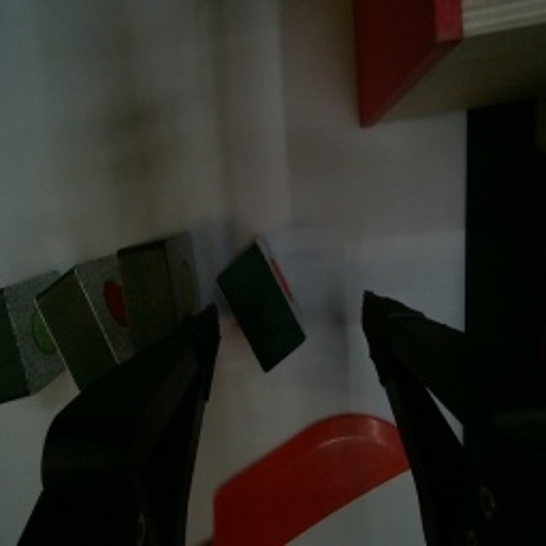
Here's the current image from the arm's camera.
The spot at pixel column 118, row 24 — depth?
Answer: It's 15.1 cm away.
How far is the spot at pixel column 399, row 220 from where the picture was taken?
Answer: That's 16.4 cm.
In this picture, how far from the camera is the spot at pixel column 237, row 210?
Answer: Looks like 16.2 cm.
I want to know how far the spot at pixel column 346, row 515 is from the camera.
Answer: Its depth is about 18.5 cm.
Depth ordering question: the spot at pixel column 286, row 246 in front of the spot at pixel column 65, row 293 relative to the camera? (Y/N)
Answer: N
